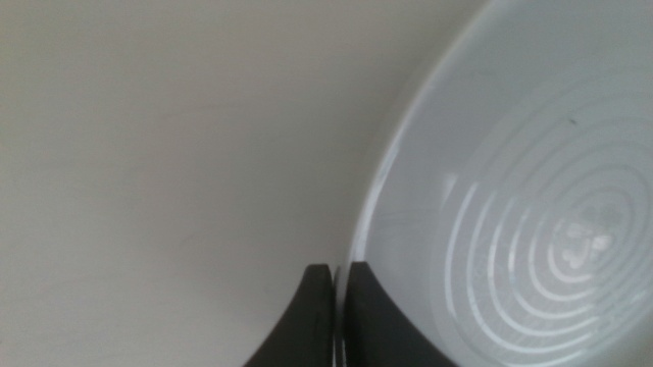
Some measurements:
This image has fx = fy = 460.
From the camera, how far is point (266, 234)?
From where the picture was taken, point (266, 234) is about 0.151 meters away.
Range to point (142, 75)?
Point (142, 75) sits 0.133 meters from the camera.
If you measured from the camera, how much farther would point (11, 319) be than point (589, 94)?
Taking point (589, 94) as the reference, point (11, 319) is farther away by 0.022 meters.
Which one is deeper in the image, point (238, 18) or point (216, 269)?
Of the two, point (216, 269) and point (238, 18), the farther is point (216, 269).
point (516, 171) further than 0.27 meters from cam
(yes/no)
No
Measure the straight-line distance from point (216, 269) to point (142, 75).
The vector from point (216, 269) to point (142, 75) has a length of 0.065 meters.
